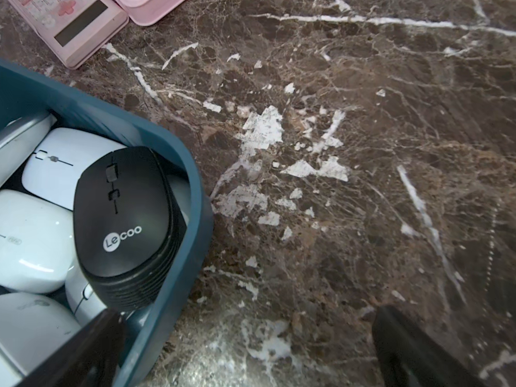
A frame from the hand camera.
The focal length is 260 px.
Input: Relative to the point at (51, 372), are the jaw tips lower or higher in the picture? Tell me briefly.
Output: The jaw tips are higher in the picture.
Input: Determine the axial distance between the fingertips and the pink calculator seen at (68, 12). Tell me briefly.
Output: Looks like 9.9 in.
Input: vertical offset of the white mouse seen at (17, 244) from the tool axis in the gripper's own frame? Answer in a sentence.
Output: It's 1.3 in down in the gripper's frame.
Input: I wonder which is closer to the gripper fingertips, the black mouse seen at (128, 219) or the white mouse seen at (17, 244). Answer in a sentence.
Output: Go with the black mouse.
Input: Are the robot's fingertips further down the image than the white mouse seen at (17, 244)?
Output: Yes.
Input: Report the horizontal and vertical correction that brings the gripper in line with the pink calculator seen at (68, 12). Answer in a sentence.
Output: Shift 7.4 in left and 4.3 in up.
